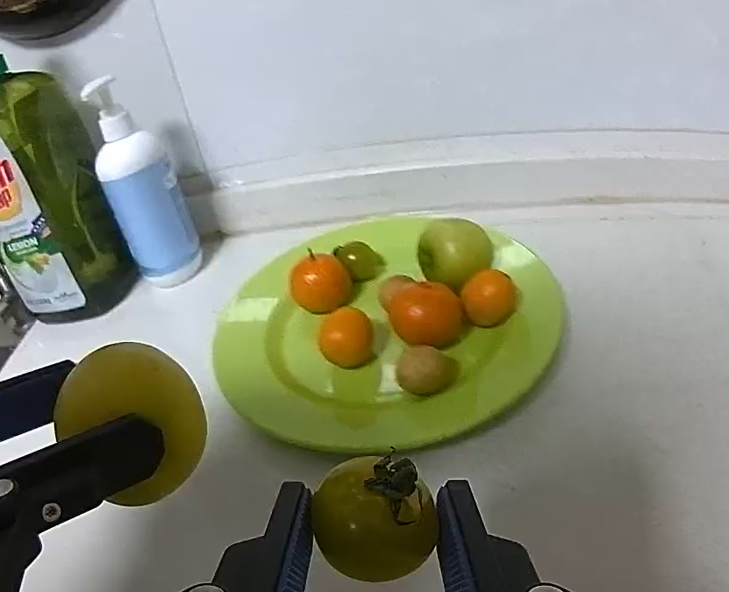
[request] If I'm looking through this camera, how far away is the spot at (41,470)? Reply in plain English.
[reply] Relative to the camera, the spot at (41,470) sits at a depth of 4.2 in.
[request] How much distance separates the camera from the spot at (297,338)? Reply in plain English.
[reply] The spot at (297,338) appears at a camera distance of 13.9 in.
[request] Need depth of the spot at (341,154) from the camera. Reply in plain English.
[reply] The camera sees the spot at (341,154) at a depth of 18.2 in.
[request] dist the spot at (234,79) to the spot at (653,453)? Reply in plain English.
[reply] In the real scene, the spot at (234,79) and the spot at (653,453) are separated by 16.3 in, point to point.
